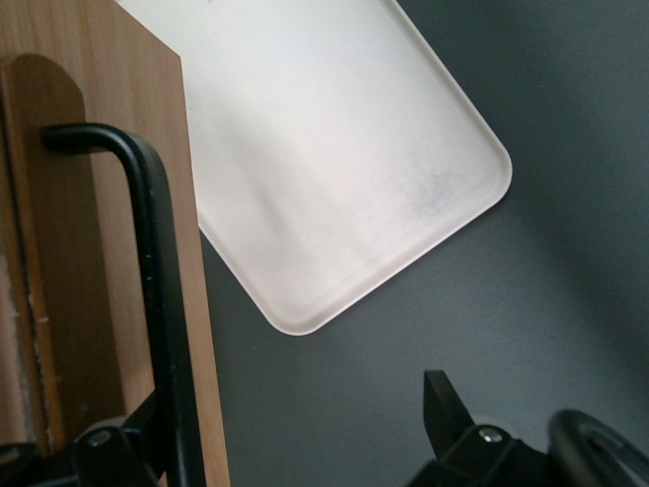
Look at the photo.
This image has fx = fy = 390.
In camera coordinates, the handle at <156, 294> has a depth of 0.113m.
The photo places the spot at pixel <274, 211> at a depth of 0.378m.
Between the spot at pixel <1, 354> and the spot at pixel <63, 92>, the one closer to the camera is the spot at pixel <1, 354>.
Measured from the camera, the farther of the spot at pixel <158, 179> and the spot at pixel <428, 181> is the spot at pixel <428, 181>.
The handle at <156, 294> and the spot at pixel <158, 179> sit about 0.036m from each other.
